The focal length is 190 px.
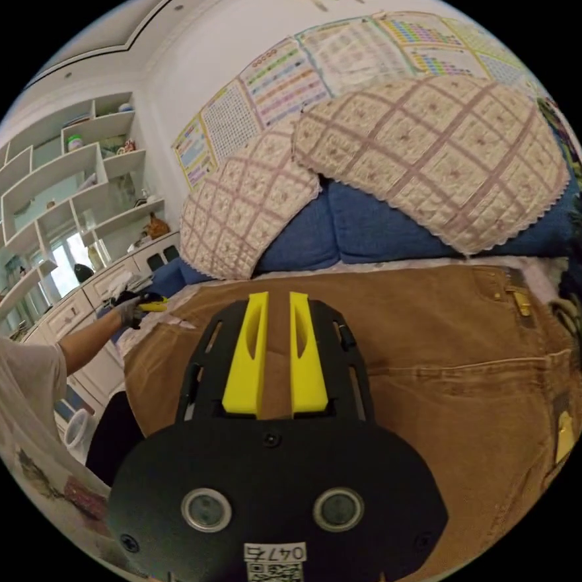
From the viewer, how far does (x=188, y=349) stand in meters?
0.39

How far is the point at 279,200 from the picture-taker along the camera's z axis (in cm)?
59.8

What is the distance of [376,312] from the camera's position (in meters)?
0.32

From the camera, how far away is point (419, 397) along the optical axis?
15.8 cm

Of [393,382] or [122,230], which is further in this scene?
[122,230]

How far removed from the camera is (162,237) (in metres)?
1.36

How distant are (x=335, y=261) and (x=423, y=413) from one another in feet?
1.72

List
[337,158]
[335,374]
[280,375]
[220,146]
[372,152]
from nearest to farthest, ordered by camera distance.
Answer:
[335,374] → [280,375] → [372,152] → [337,158] → [220,146]

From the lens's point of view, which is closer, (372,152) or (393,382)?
(393,382)

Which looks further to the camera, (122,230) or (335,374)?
(122,230)

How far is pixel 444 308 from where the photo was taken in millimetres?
255

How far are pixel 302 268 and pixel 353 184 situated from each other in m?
0.32

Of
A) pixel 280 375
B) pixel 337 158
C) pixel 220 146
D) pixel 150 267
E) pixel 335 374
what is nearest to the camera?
pixel 335 374

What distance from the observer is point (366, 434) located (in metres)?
0.04

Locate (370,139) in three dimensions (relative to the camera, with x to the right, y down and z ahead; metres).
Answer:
(0.223, -0.418, 0.388)

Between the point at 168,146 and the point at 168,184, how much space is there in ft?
1.29

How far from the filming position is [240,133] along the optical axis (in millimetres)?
909

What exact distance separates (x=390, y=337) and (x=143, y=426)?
1.639 ft

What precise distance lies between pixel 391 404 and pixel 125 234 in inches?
89.05

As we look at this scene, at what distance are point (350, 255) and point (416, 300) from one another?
29.2cm

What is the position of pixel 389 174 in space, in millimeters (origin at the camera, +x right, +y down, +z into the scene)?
(251, -293, 382)

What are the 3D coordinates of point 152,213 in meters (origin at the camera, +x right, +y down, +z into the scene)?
(-1.296, -0.742, 1.368)

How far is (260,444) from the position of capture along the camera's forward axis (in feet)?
0.14
